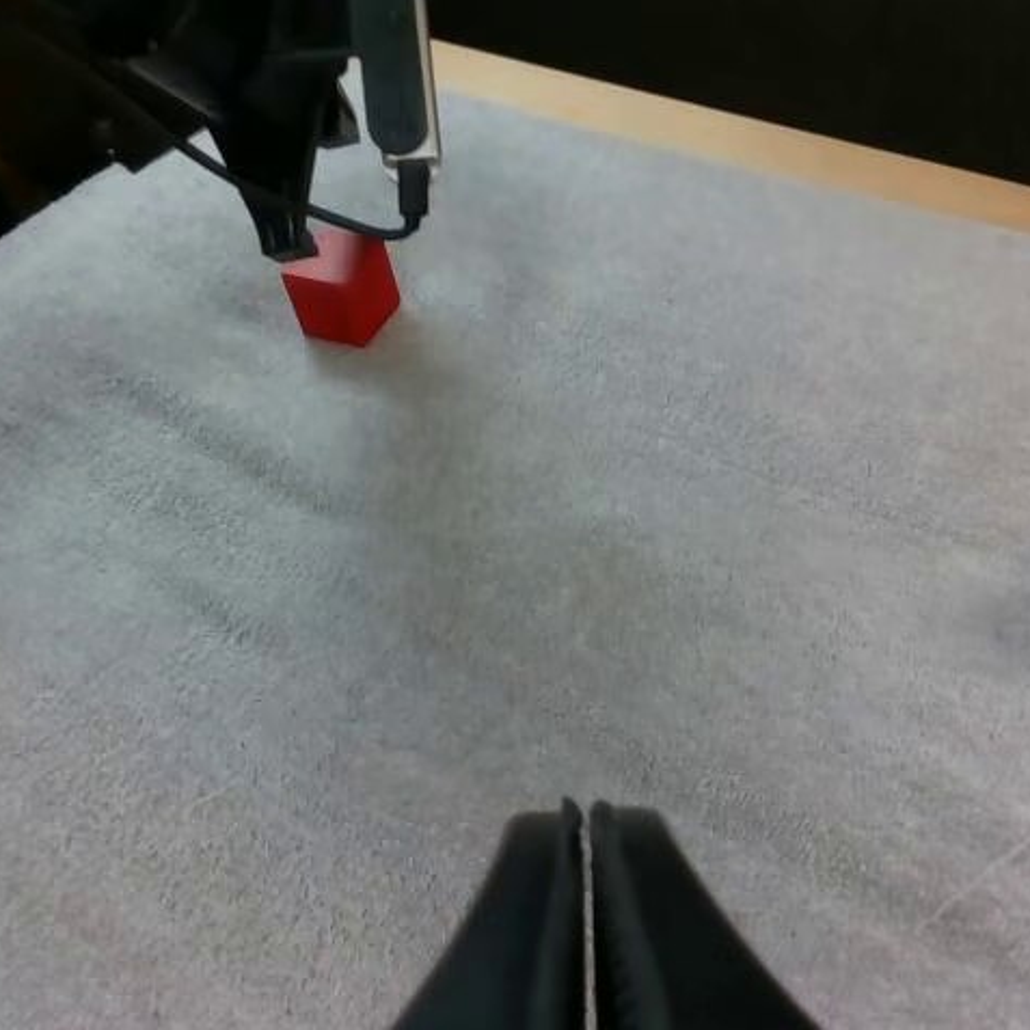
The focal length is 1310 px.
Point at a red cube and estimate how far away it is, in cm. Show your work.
Pixel: (342, 290)
Edge pixels: (321, 232), (366, 345)
Size in the image = √((366 - 321)² + (345 - 232)²) = 122 px
Actual size ≈ 6.0 cm
Distance = focal length · actual size / size in the image = 1310 · 6.0 / 122 = 64.4 cm
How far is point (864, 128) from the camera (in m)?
0.872
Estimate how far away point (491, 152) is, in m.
0.761
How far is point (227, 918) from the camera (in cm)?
45.6
